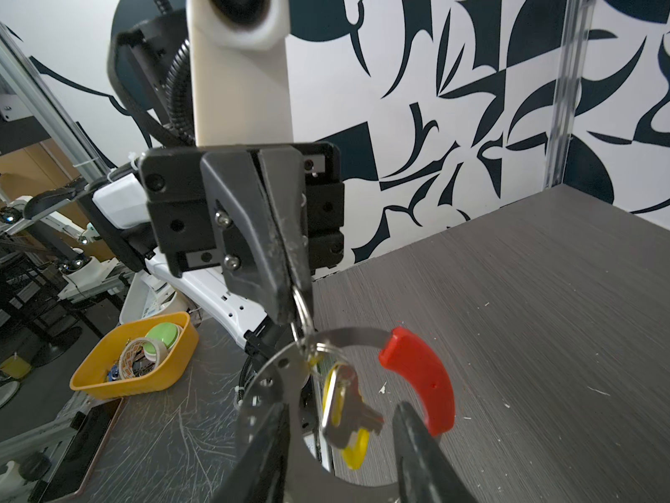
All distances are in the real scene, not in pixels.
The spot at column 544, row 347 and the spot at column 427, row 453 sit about 19.1 in from each other.
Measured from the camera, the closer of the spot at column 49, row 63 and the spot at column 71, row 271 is the spot at column 49, row 63.
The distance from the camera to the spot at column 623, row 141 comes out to 23.0 in.
